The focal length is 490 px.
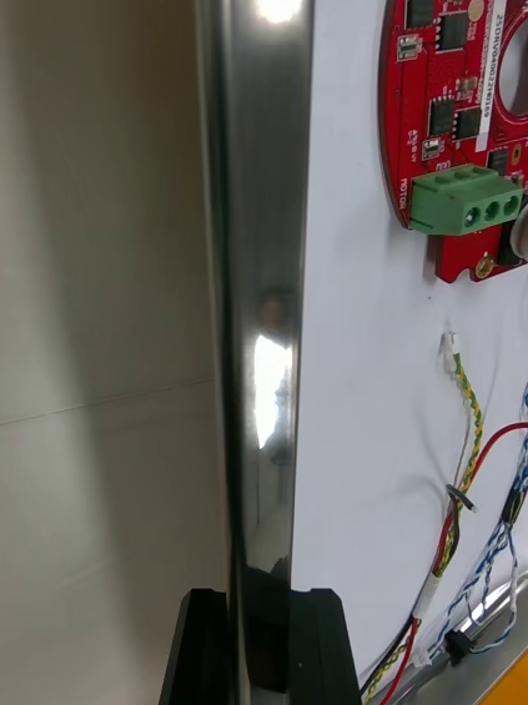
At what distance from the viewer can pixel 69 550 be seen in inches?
5.48

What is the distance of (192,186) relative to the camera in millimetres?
110

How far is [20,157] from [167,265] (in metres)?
0.037

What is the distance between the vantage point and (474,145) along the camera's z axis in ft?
0.479

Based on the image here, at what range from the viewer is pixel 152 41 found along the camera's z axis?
9.5cm

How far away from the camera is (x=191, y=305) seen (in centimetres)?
12.3

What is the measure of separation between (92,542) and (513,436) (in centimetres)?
20.7

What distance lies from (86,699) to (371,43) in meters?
0.224

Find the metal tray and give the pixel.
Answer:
(265, 276)

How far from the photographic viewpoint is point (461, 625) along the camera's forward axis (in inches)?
12.51

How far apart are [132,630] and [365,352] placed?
0.124 m

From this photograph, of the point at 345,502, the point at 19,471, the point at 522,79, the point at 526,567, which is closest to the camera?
the point at 19,471

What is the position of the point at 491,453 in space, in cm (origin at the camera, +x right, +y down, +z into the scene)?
(11.3, 5.0, 24.3)

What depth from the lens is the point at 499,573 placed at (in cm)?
32.0

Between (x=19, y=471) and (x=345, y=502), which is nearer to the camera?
(x=19, y=471)

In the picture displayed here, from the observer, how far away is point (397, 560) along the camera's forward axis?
0.239 m

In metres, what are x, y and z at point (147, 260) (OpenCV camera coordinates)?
(-0.027, -0.021, 0.113)

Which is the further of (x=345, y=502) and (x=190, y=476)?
(x=345, y=502)
